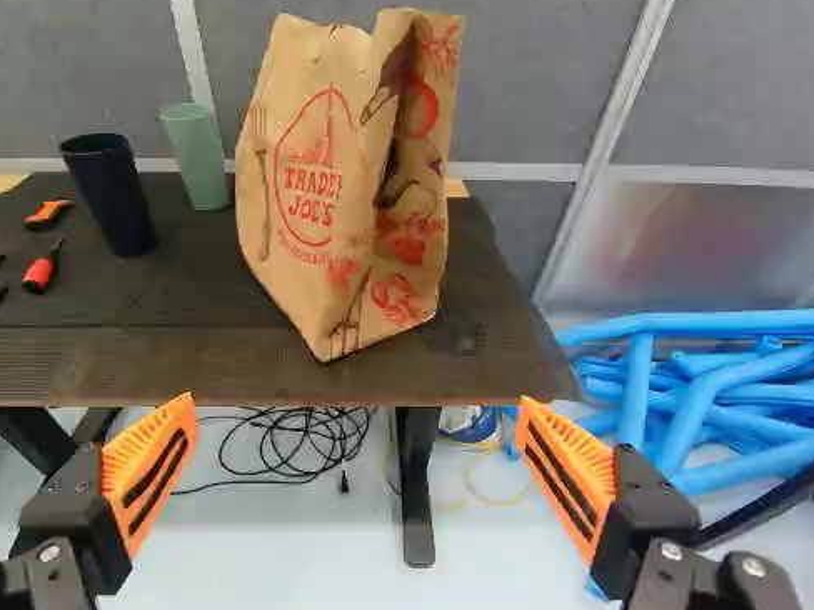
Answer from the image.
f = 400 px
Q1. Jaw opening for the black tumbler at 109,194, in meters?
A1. 0.078

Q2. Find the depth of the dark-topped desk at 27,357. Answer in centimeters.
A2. 47.1

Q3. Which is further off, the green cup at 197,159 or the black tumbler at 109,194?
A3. green cup

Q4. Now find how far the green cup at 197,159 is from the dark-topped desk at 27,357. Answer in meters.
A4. 0.410

